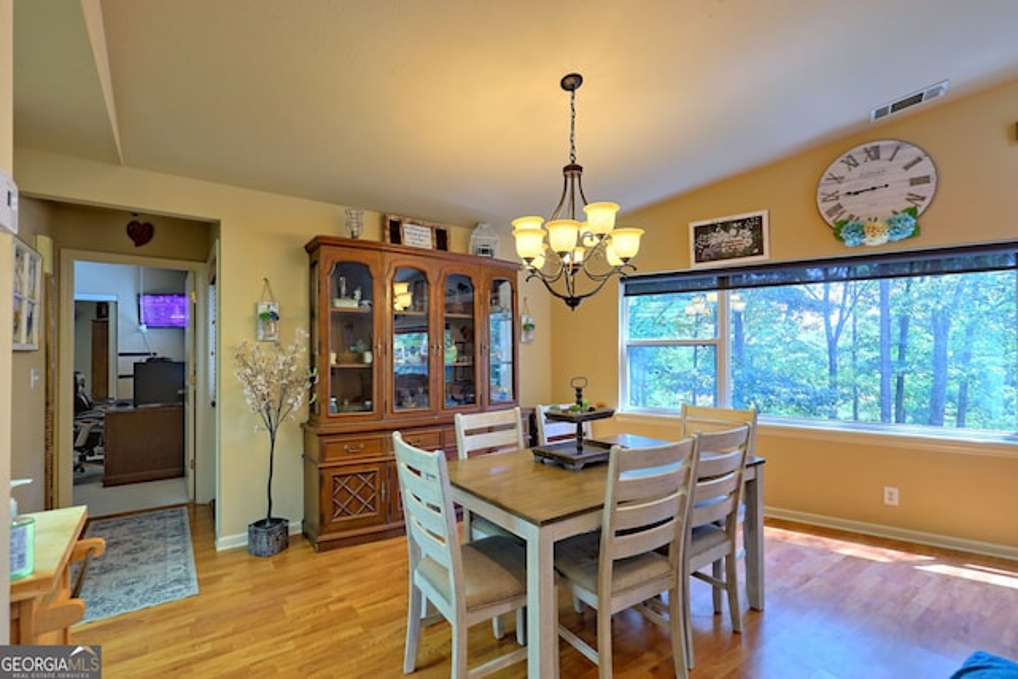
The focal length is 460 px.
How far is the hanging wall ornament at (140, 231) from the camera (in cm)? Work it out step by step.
Opposite edges: (137, 214), (137, 247)
Actual size ~ 25.8 cm
Size in pixels = 247 - 214 = 33 px
Depth = focal length * actual size / size in pixels = 460 * 25.8 / 33 = 359.6 cm
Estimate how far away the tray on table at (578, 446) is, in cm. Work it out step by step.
Opposite edges: (532, 451), (609, 451)
Actual size ~ 36.3 cm
Size in pixels = 609 - 532 = 77 px
Depth = focal length * actual size / size in pixels = 460 * 36.3 / 77 = 216.9 cm
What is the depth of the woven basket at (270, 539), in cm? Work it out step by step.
Opposite edges: (247, 537), (289, 537)
Actual size ~ 26.7 cm
Size in pixels = 289 - 247 = 42 px
Depth = focal length * actual size / size in pixels = 460 * 26.7 / 42 = 292.4 cm
